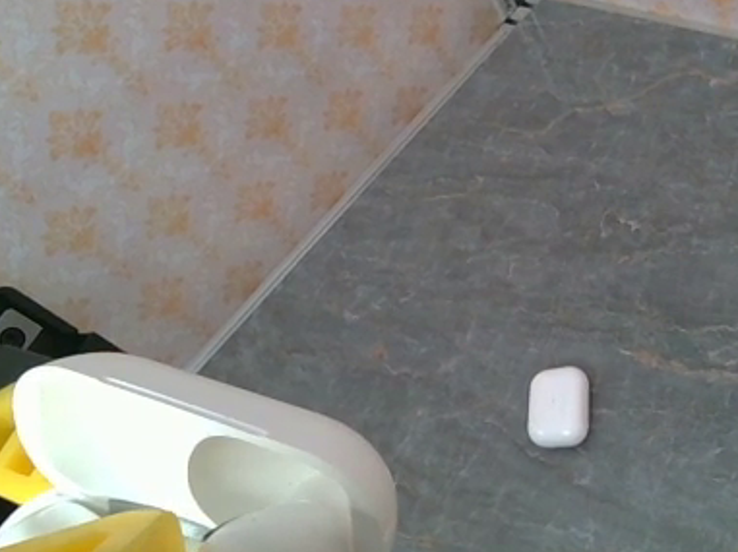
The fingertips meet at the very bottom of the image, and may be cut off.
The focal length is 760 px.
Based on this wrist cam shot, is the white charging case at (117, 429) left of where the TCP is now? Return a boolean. True
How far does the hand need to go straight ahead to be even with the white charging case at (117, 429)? About 1.3 cm.
